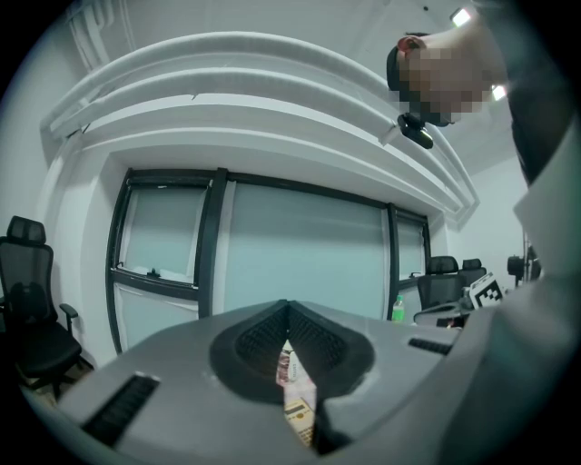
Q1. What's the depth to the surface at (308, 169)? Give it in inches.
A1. From the lens, the surface at (308, 169) is about 35.9 inches away.

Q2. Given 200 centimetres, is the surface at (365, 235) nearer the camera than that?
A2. yes

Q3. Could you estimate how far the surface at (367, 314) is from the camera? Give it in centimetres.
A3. The distance from the camera to the surface at (367, 314) is 110.7 centimetres.

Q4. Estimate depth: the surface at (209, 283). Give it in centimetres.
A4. The surface at (209, 283) appears at a camera distance of 75.7 centimetres.

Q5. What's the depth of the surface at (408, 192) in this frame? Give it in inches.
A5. The surface at (408, 192) lies at roughly 42.3 inches from the camera.

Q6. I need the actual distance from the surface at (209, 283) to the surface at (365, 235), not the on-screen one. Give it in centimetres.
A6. Between the surface at (209, 283) and the surface at (365, 235), the distance is 135.6 centimetres.

